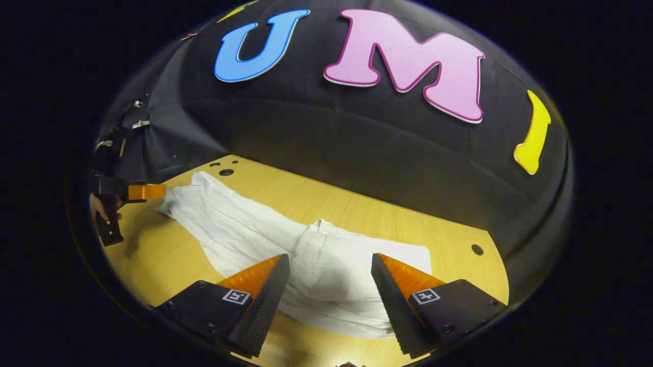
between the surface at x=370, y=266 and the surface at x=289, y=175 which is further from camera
The surface at x=289, y=175
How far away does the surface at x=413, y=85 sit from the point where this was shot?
About 9.9 inches
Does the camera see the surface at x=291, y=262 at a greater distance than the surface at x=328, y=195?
No
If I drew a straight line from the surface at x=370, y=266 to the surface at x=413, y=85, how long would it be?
About 16.3 inches
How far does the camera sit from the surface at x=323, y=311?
About 6.5 inches
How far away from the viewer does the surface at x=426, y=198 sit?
About 16.0 inches
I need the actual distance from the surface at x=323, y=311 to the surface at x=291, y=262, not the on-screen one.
About 4.0 inches
